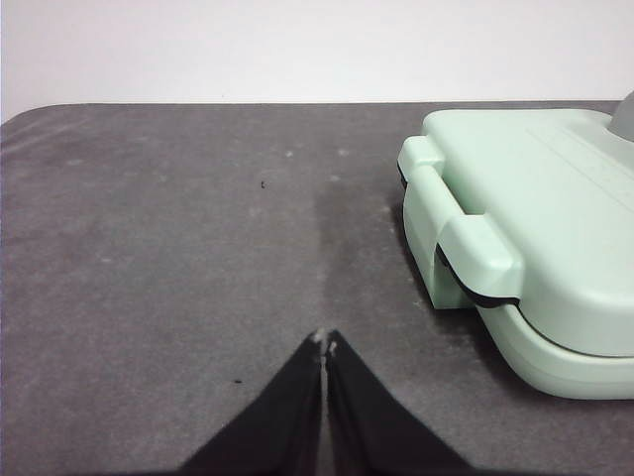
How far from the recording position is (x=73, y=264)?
13.37 inches

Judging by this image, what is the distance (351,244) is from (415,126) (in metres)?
0.296

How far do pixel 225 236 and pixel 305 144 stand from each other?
21.6 centimetres

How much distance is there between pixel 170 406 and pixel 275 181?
27.0 cm

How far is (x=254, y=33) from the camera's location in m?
0.641

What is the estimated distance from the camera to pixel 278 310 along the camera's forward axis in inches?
11.85

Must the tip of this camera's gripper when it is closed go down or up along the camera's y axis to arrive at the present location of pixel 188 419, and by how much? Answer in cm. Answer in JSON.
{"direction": "down", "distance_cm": 6.4}

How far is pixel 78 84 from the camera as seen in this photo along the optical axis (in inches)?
25.88

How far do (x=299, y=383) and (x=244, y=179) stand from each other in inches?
15.47

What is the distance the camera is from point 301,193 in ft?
1.446

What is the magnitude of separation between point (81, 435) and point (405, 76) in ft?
2.067

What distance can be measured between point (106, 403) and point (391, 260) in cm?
21.2

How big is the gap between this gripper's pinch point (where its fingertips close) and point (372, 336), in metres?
0.165

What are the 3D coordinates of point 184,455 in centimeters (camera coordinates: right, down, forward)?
(-6.7, 10.4, 21.6)

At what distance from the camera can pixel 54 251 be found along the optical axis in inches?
13.90

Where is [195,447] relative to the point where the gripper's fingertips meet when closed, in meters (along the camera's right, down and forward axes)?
(-0.064, 0.072, 0.096)

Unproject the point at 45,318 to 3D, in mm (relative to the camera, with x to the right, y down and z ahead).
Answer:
(-180, 52, 291)

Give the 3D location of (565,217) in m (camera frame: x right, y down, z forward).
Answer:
(0.124, -0.011, 0.234)

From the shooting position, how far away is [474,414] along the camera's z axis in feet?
0.779

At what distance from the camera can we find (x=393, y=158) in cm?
51.5

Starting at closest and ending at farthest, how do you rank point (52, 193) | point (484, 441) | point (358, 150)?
point (484, 441) → point (52, 193) → point (358, 150)

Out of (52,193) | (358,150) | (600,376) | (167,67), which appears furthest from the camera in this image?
(167,67)

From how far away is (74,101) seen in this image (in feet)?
2.197

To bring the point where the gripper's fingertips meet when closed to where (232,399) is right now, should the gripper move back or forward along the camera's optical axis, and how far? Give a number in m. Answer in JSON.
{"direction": "forward", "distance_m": 0.120}

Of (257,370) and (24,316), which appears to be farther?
(24,316)

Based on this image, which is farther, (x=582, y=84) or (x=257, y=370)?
(x=582, y=84)
